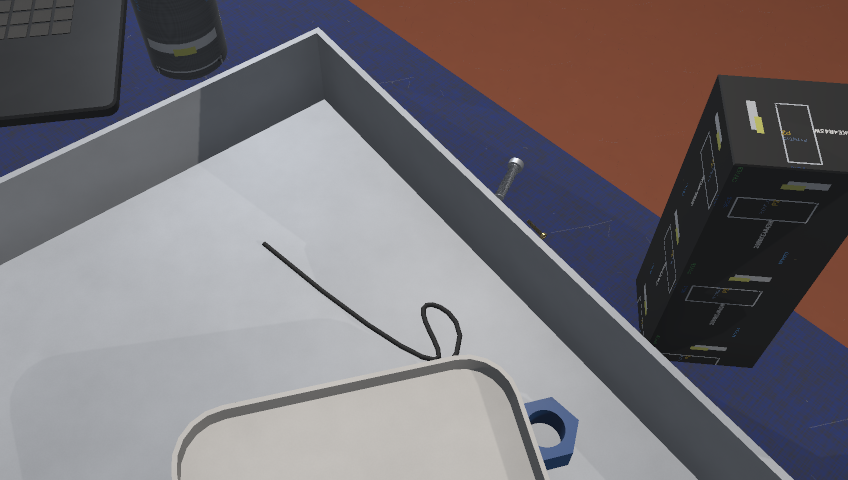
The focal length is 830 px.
Which is nearer in depth, the box near (747, 220) or the bolt near (509, 177)? The box is closest.
Which is nearer in depth, point (617, 67) or point (329, 52)? Point (329, 52) is closest.
Which is nearer in depth, point (335, 309) or point (786, 237)? Point (786, 237) is closest.
Which is nearer in depth, point (655, 375) or point (459, 319)? Point (655, 375) is closest.
